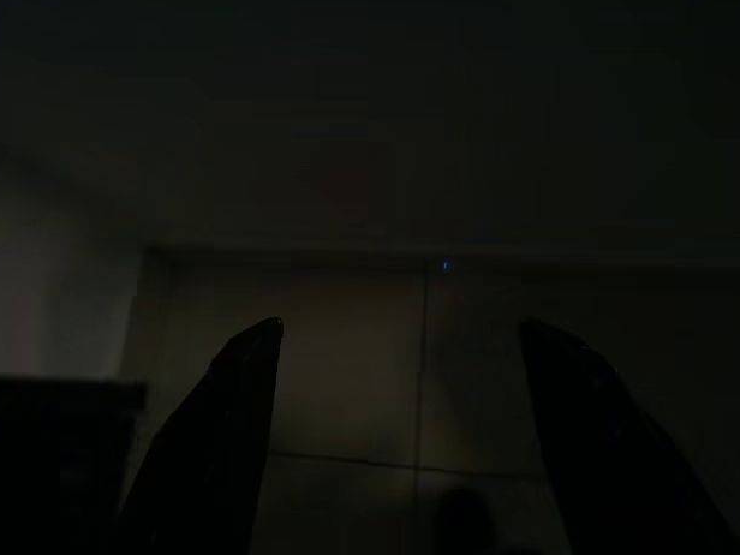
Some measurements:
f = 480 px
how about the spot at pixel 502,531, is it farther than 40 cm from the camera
Yes

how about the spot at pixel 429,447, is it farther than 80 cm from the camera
No

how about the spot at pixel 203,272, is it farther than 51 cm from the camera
Yes

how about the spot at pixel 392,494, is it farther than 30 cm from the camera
Yes

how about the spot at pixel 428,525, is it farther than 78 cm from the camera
No

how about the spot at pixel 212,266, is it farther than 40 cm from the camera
Yes

